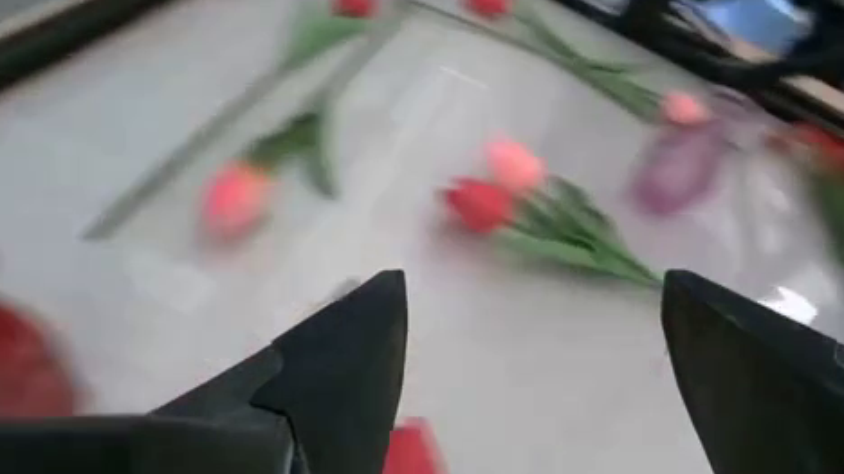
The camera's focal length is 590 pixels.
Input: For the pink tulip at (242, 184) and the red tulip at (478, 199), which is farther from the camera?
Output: the red tulip
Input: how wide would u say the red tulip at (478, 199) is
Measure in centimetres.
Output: It's about 4.2 cm across.
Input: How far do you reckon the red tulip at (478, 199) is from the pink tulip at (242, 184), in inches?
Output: My estimate is 5.6 in.
